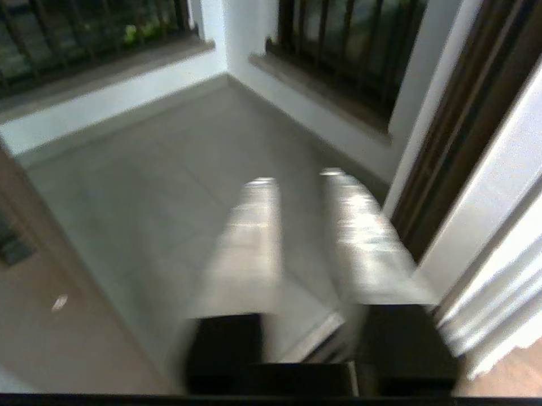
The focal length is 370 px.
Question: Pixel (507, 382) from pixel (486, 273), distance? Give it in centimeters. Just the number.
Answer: 70.0

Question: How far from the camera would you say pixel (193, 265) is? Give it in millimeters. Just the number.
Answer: 1451

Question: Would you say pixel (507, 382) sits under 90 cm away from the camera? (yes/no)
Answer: no

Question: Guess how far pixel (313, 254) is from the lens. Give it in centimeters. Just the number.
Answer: 152.0

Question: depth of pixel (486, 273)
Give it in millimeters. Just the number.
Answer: 824

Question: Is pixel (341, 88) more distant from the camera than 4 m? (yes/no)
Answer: no

